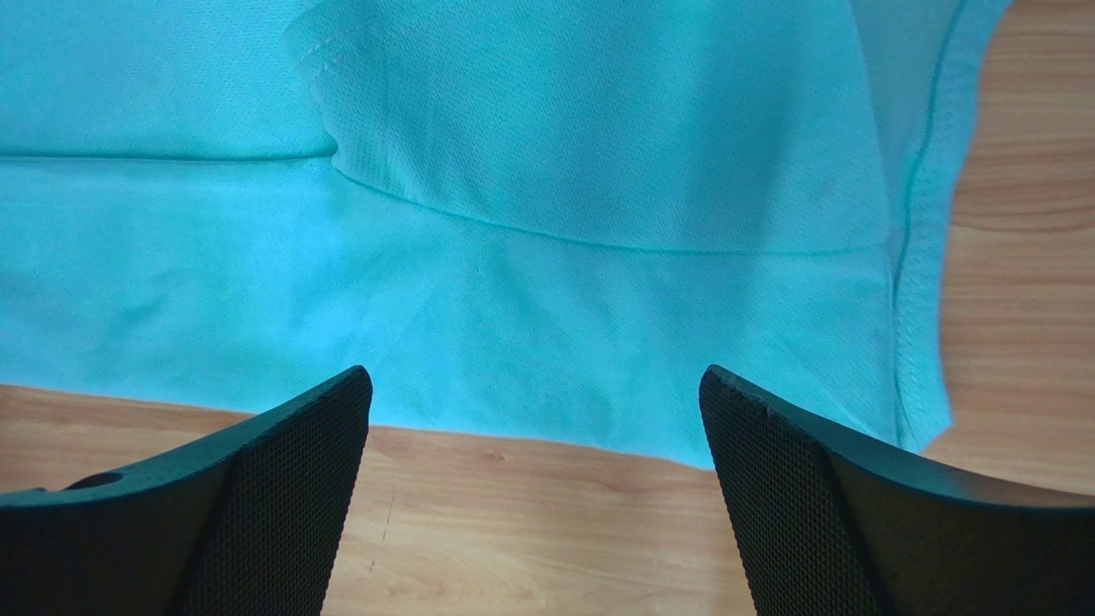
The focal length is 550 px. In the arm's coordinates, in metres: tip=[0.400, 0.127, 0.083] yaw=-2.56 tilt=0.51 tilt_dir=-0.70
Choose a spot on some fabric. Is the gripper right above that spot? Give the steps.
Fabric: pixel (625, 199)
Spot straight below the gripper: (569, 284)
Gap right in the picture ≈ 0.020 m
Gap up in the picture ≈ 0.032 m
Picture right, in the arm's axes = (cos(yaw), sin(yaw)) = (cos(-2.56), sin(-2.56)) = (-0.836, -0.549)
Picture up, in the arm's axes = (-sin(yaw), cos(yaw)) = (0.549, -0.836)
Move = gap right × picture right + gap up × picture up = 0.020 × (-0.836, -0.549) + 0.032 × (0.549, -0.836) = (0.001, -0.038) m
Goal = tip + move = (0.400, 0.127) + (0.001, -0.038) = (0.401, 0.089) m
Length of the move = √(0.001² + (-0.038)²) = 0.038 m
Lined up (within 0.02 m)? 0.038 ≥ 0.02, so no
